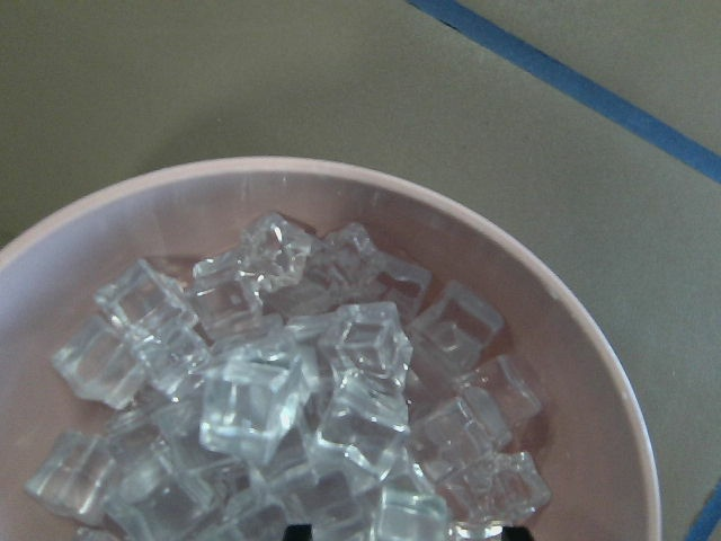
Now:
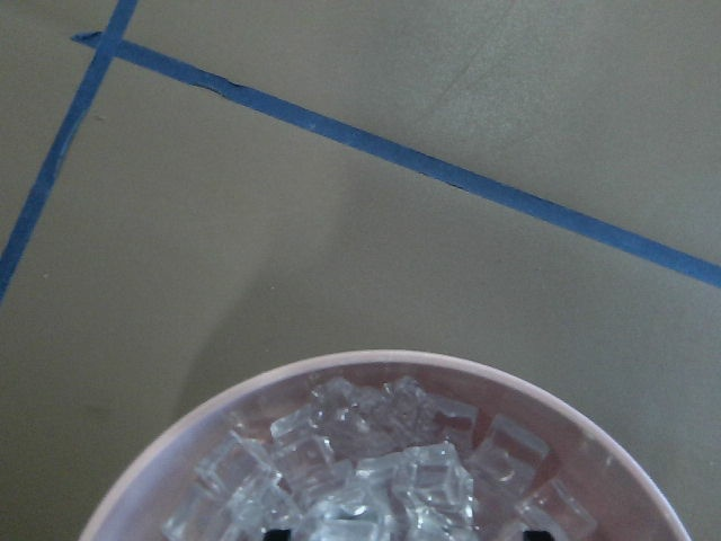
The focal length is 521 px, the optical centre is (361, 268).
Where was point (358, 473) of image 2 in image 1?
[287, 328]
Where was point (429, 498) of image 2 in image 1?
[361, 360]
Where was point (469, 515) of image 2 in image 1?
[401, 383]
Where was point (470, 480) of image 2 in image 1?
[409, 349]
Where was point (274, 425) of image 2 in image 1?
[197, 266]
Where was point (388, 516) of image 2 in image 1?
[313, 376]
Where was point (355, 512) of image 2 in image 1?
[270, 358]
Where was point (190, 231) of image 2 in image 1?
[127, 38]
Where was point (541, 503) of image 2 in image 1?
[483, 381]
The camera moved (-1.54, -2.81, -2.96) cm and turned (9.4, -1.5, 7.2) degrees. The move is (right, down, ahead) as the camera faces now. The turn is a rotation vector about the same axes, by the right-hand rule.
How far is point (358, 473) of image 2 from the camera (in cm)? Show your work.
Same point in image 1: (287, 328)
Lens distortion: small
Corrected for the turn = (287, 328) rotated by (-9.4, 1.5, -7.2) degrees = (312, 425)
Disparity in y = 425 − 473 = -48 px
Pixels from centre = 425 − 268 = 157 px
Depth = (focal length × move down − pixels from centre × move ahead) / disparity = (521 × (-2.81) − 157 × (-2.96)) / (-48) = (-1464.01 − (-464.72)) / (-48) = -999.29 / (-48) = 20.8 cm
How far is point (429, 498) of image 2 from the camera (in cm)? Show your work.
Same point in image 1: (361, 360)
Lens distortion: small
Corrected for the turn = (361, 360) rotated by (-9.4, 1.5, -7.2) degrees = (393, 450)
Disparity in y = 450 − 498 = -48 px
Pixels from centre = 450 − 268 = 182 px
Depth = (focal length × move down − pixels from centre × move ahead) / disparity = (521 × (-2.81) − 182 × (-2.96)) / (-48) = (-1464.01 − (-538.72)) / (-48) = -925.29 / (-48) = 19.3 cm
